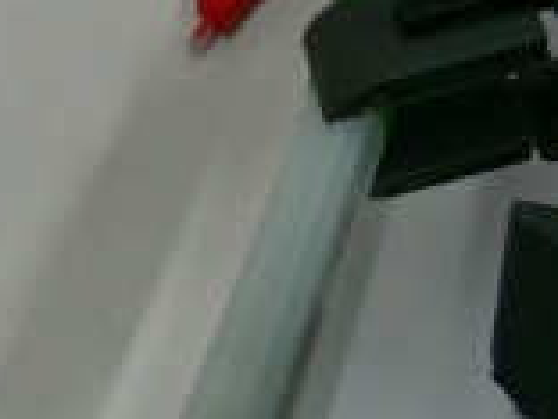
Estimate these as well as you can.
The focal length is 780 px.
How far away from the viewer does pixel (48, 12) sit? Use millimetres. 233
How much is the distance from pixel (16, 277) to pixel (48, 12)? Use millimetres. 86
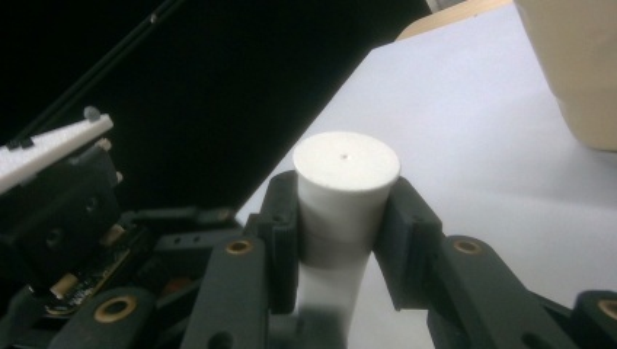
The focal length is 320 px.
How far away from the viewer does pixel (342, 41) sit? Use millimetres. 1142
How much is the distance from pixel (342, 41) to pixel (31, 96)? Use millimetres. 945
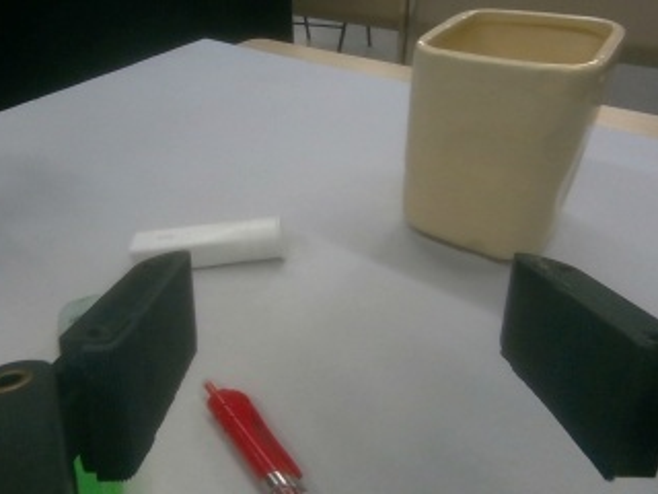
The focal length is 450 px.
How far away from the viewer does pixel (1, 114) sit? Use millimetres. 447
How much is the distance from pixel (212, 106) to pixel (159, 198)? Use millimetres. 163
